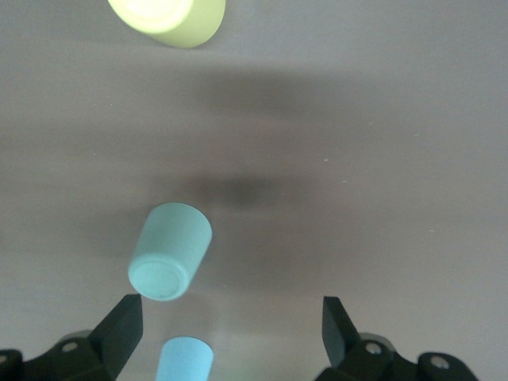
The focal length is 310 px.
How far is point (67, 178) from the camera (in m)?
0.33
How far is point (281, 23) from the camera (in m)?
0.26
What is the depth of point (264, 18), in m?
0.26
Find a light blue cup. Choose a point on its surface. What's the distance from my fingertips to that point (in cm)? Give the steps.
Where the fingertips would meet: at (235, 303), depth ~ 16.4 cm
Light blue cup: at (175, 238), depth ~ 29.7 cm
Forward = object depth - fingertip depth = 29.7 - 16.4 = 13.3 cm
Right of the fingertips ~ -6.7 cm
Down from the fingertips ~ -1.4 cm
Distance = sqrt(forward**2 + right**2 + down**2) = sqrt(13.3**2 + (-6.7)**2 + (-1.4)**2) = 15.0 cm
